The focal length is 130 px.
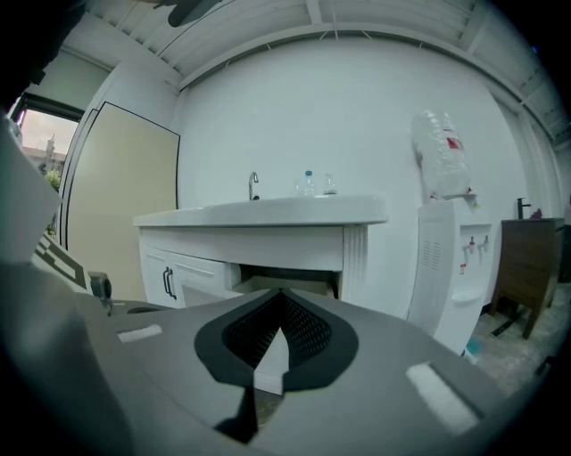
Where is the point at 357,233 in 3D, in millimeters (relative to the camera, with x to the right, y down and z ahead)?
(146, 16, 257)

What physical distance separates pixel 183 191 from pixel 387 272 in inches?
65.10

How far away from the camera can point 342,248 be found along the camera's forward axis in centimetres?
26.6

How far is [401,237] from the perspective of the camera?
1.852 ft

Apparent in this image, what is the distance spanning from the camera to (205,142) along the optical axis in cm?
96.6

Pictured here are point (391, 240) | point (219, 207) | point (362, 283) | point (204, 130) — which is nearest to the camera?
point (362, 283)

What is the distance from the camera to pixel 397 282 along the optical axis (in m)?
0.563

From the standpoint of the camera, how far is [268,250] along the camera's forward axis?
1.017ft

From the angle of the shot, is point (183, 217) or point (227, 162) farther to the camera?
point (227, 162)

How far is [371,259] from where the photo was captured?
0.604m

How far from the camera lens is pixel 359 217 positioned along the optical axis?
207 millimetres

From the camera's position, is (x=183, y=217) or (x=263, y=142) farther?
(x=263, y=142)

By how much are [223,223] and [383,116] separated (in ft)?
3.296

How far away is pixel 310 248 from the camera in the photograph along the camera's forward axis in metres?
0.284

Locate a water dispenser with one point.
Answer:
[450,259]

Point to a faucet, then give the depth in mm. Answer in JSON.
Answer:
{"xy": [254, 178], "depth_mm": 757}

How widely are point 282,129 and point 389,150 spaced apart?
639mm

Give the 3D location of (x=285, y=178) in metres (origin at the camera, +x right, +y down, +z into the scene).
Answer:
(0.000, -0.266, 0.730)

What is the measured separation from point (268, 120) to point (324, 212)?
89.5cm
